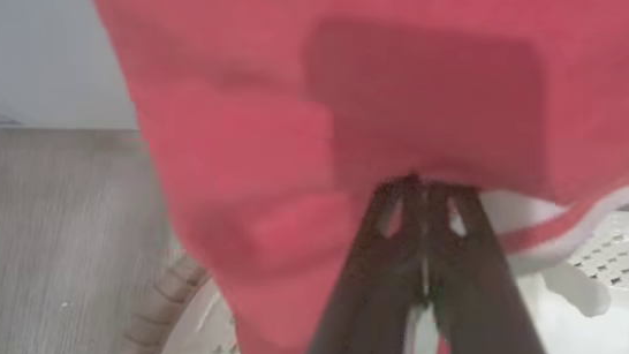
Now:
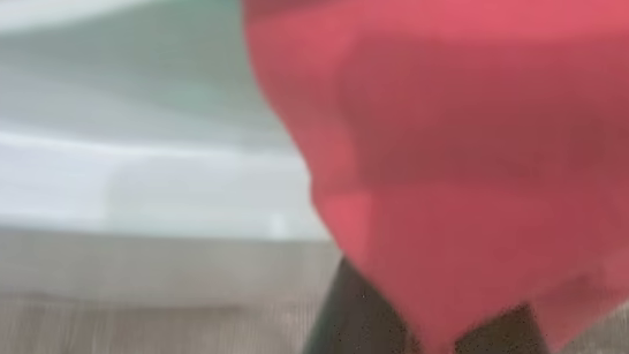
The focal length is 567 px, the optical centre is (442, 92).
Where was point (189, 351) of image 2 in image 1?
[56, 182]
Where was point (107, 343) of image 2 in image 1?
out of view
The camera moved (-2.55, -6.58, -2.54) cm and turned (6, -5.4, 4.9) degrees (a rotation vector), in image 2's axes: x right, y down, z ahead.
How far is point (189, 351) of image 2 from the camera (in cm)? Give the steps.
In image 1: (56, 182)
Lens distortion: small
Without the rotation = (56, 182) rotated by (-6, 5.4, -4.9) degrees = (133, 267)
Shift in y = 267 − 351 = -84 px
Pixels from centre = 267 − 92 = 175 px
Depth = (focal length × move down − pixels from centre × move ahead) / shift = (567 × (-6.58) − 175 × (-2.54)) / (-84) = (-3730.86 − (-444.5)) / (-84) = -3286.36 / (-84) = 39.1 cm
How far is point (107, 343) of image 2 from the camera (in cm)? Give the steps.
In image 1: out of view, so can't triangulate
Depth by eye ≈ 39.2 cm
